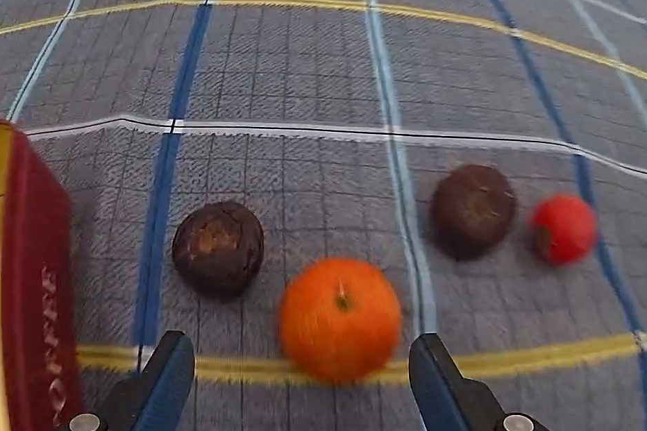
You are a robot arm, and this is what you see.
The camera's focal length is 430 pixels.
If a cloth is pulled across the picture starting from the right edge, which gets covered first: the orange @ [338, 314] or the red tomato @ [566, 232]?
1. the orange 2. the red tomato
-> 2
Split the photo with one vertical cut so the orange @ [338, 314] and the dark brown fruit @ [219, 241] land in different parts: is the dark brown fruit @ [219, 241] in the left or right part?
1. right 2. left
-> 2
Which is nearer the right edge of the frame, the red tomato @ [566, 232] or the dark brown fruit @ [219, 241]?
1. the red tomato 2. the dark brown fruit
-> 1
